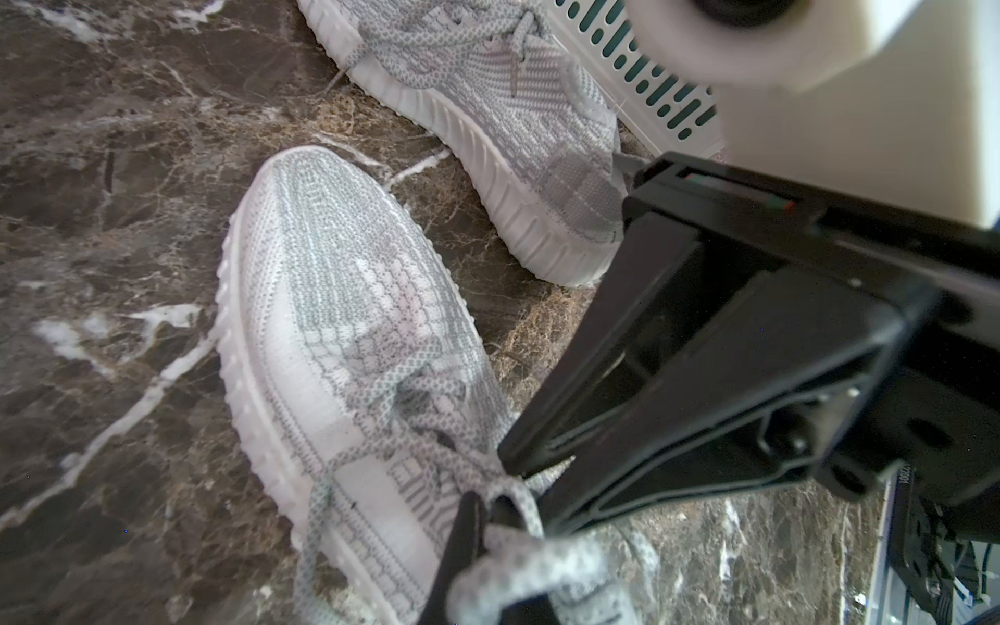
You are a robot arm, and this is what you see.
Query: How far forward along the gripper's axis does the ribbed sole at 567,261 sit relative to the gripper's fingertips?
Result: Still 114 mm.
Query: Where does the ribbed sole at 567,261 sit, left or right, with respect to the gripper?
Result: Going by the photo, right.
Query: Vertically, in the gripper's view, how far is the ribbed sole at 567,261 from the jaws' center line?
Result: It's 26 mm up.
